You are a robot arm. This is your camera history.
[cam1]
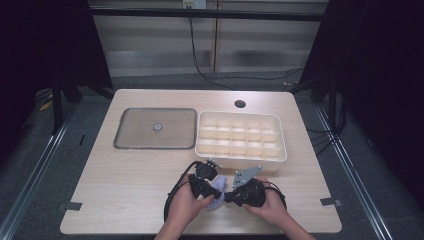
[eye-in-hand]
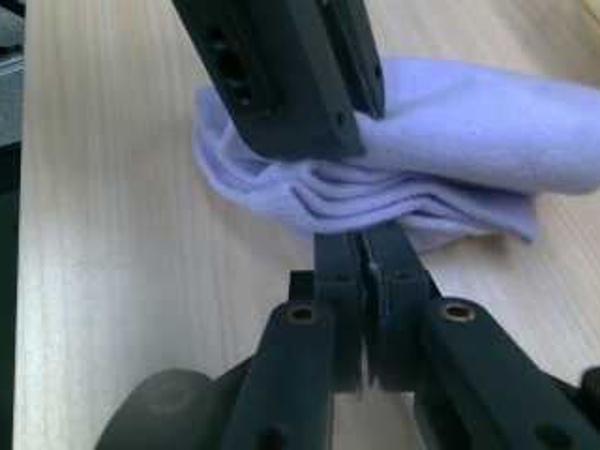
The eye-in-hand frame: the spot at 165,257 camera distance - 12.4 cm
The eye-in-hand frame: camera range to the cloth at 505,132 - 8.1 cm
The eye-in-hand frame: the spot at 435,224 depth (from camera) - 9.1 cm
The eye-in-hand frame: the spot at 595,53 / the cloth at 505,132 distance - 8.9 cm
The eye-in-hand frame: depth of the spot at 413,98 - 9.1 cm
